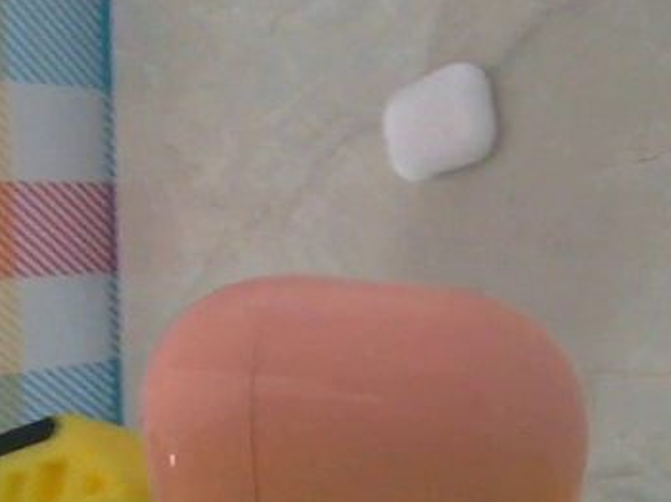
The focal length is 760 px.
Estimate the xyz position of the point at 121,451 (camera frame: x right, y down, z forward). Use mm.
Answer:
(-41, 38, 143)

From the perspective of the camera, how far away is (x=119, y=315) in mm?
748

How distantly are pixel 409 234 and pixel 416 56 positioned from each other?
0.087 metres

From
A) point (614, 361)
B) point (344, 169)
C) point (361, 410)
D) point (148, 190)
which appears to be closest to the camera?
point (361, 410)

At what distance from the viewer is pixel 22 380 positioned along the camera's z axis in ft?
2.273

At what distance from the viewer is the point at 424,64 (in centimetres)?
37.1

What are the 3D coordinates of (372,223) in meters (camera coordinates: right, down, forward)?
(0.020, -0.014, 0.406)

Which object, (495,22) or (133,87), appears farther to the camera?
(133,87)

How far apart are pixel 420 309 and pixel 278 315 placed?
14 mm

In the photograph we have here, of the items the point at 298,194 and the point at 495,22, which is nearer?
the point at 495,22

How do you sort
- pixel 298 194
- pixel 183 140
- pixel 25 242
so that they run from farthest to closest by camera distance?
pixel 25 242
pixel 183 140
pixel 298 194

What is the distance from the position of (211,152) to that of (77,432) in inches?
15.81

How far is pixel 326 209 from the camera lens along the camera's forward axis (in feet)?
1.432

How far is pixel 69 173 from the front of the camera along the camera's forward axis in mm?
715

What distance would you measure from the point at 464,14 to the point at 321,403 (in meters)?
0.313

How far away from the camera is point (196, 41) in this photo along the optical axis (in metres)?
0.551

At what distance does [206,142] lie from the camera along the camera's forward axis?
0.546 meters

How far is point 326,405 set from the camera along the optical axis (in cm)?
6.7

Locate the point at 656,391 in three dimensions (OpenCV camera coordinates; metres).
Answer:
(0.122, 0.053, 0.279)

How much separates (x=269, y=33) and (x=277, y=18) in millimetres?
11

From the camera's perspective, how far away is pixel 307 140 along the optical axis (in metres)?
0.449

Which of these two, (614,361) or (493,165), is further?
(493,165)

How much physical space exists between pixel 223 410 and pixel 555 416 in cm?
3.1
